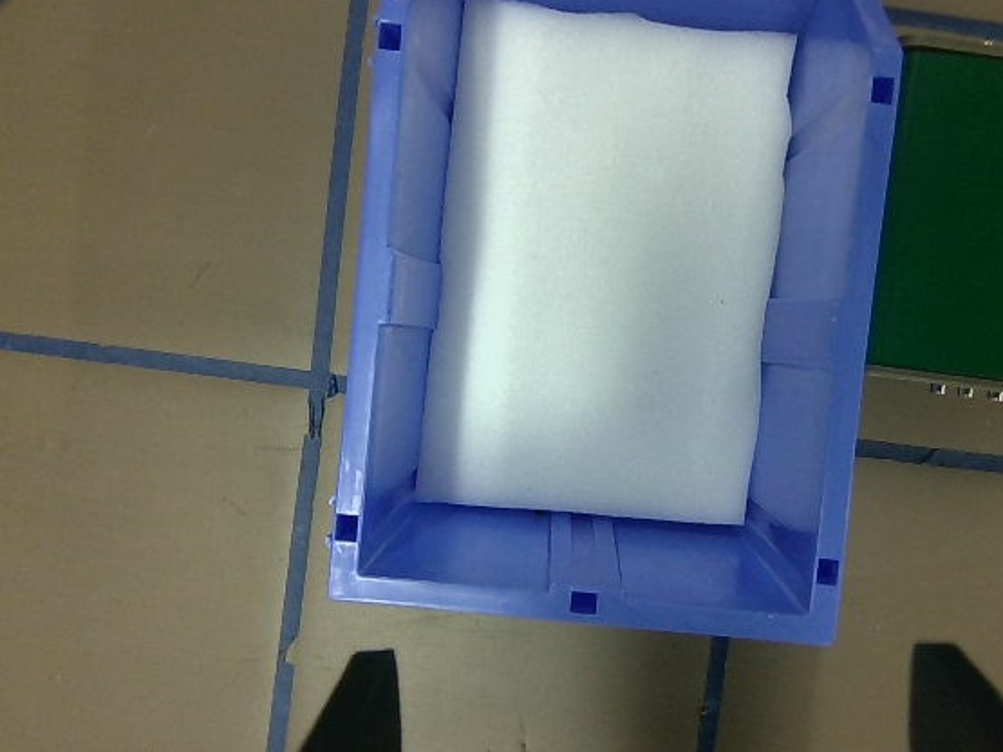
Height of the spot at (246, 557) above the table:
0 inches
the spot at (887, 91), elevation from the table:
5 inches
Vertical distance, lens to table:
18 inches
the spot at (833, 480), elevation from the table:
5 inches
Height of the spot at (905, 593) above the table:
0 inches
